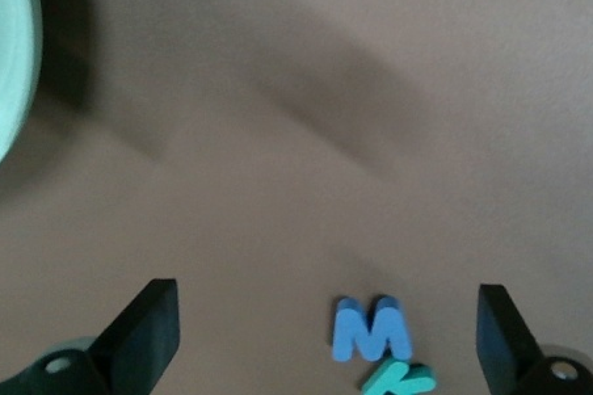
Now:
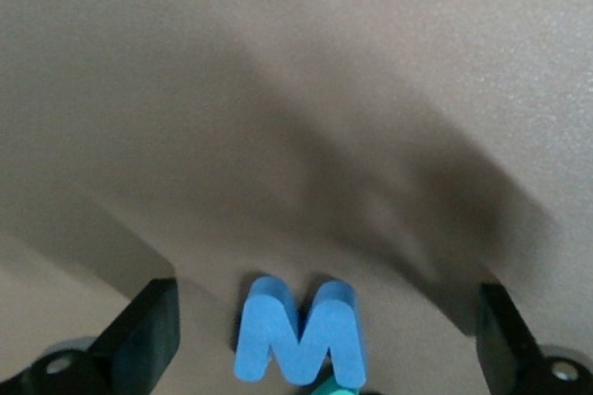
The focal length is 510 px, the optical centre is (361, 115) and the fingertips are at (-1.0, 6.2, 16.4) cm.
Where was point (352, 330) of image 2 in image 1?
[400, 324]
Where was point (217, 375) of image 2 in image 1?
[321, 361]
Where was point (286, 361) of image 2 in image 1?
[363, 347]
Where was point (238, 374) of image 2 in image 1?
[335, 359]
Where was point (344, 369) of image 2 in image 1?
[398, 349]
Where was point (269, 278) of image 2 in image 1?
[348, 299]
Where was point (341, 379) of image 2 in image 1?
[397, 355]
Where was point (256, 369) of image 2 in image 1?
[346, 354]
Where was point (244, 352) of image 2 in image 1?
[338, 345]
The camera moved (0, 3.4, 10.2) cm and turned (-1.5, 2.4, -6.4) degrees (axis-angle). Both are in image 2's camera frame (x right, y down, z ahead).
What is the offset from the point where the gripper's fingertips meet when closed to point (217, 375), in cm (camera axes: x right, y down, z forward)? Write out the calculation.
Same point in image 1: (321, 361)
Lens distortion: small
Corrected for the turn = (321, 361) rotated by (1.5, -2.4, 6.4) degrees = (274, 339)
Parallax in x = 274 - 217 = 57 px
Pixels from centre = 274 - 361 = -87 px
Depth = (focal length × move right - pixels from centre × move ahead) / parallax = (510 × 0 - (-87) × 10.2) / 57 = (0 - (-887.4)) / 57 = 887.4 / 57 = 15.6 cm
Right of the camera = (x - centre x) × depth / focal length = (217 - 361) × 15.6 / 510 = -4.4 cm
Down from the camera = (y - centre y) × depth / focal length = (375 - 115) × 15.6 / 510 = 8.0 cm
Offset = (right, down, depth) - fingertips = (-4.4, 8.0, 15.6) - (-1.0, 6.2, 16.4) = (-3.4, 1.8, -0.8) cm
Between the fingers? maybe
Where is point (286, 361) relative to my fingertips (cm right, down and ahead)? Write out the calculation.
Same point in image 1: (363, 347)
Lens distortion: small, but the parallax is too slight for a reliable depth
Depth ≈ 14.5 cm
Right of the camera = (x - centre x) × depth / focal length = (286 - 361) × 14.5 / 510 = -2.1 cm
Down from the camera = (y - centre y) × depth / focal length = (361 - 115) × 14.5 / 510 = 7.0 cm
Offset = (right, down, depth) - fingertips = (-2.1, 7.0, 14.5) - (-1.0, 6.2, 16.4) = (-1.1, 0.8, -1.9) cm
Between the fingers? yes
